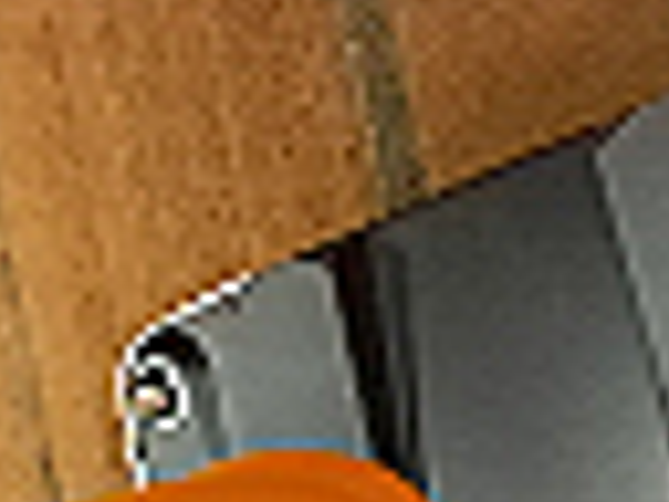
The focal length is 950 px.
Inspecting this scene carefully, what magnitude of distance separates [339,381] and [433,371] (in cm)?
6.2

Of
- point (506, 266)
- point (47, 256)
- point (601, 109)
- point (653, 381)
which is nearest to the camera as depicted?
point (653, 381)

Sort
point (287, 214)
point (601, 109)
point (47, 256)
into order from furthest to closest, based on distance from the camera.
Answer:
point (47, 256) → point (287, 214) → point (601, 109)

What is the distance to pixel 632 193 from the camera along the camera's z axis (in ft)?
1.624

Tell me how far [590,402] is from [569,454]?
34 mm

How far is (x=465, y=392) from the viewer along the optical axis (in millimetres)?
596

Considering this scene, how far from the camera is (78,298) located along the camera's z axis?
3.848ft

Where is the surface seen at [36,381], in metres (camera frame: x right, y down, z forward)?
(-0.388, 0.172, 1.231)

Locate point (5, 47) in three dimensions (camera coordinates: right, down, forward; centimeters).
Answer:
(-41.0, -25.2, 122.1)

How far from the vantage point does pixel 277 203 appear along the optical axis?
98.0 centimetres

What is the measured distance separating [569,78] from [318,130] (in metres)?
0.257

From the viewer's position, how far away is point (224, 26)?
1.007m

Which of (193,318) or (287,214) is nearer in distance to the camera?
(193,318)

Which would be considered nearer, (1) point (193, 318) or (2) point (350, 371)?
(2) point (350, 371)

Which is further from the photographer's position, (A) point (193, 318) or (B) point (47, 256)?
(B) point (47, 256)

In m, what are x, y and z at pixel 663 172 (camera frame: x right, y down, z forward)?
(0.168, -0.039, 0.486)

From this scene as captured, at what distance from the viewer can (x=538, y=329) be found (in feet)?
1.862

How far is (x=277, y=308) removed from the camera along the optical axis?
647mm

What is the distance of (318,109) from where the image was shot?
3.093ft

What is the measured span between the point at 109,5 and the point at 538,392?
75.1cm

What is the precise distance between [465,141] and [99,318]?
53.1 cm

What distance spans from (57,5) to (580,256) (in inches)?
32.17

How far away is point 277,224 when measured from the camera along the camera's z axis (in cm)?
98.1
